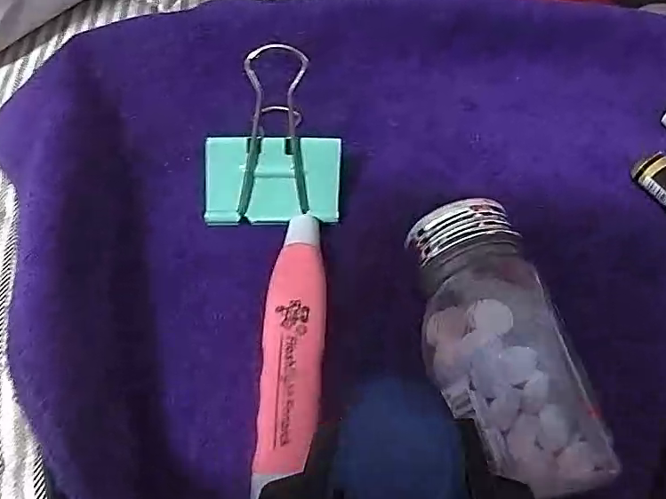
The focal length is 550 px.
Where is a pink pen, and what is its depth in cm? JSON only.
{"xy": [286, 423], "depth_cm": 12.7}
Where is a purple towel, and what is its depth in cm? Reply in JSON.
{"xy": [533, 106], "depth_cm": 21.7}
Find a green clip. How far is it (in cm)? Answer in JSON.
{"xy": [261, 178], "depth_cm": 15.9}
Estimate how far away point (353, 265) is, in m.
0.165
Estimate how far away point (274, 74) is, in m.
0.185
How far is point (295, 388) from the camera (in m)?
0.132
